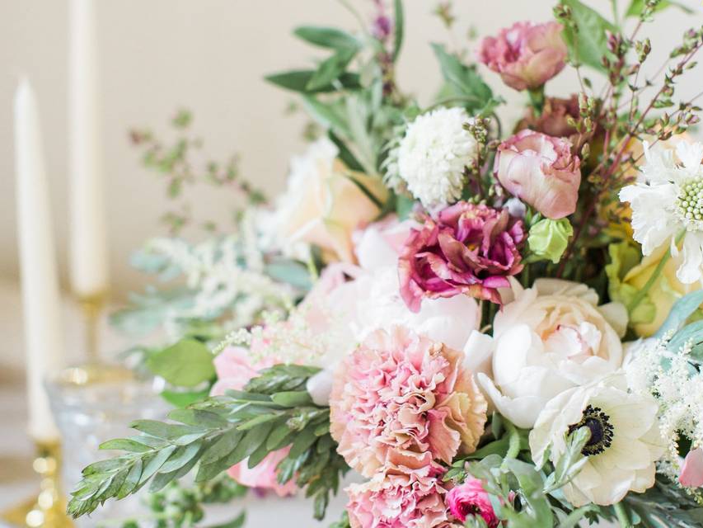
i wonder if the white taper candle at <36, 262> is wider than 4 cm
Reply YES or NO.
=> NO
i wonder if the cream garden rose at <545, 346> is wider than 5 cm
Reply YES or NO.
=> YES
i wonder if the pink carnation at <404, 403> is wider than 10 cm
Reply YES or NO.
=> NO
distance camera the cream garden rose at <545, 346>
No need to be exact. Tell me briefly.
=> Around 53 cm.
Can u tell how long the white taper candle at <36, 262> is
No need to be exact. Tell me briefly.
=> Roughly 23 cm at its longest.
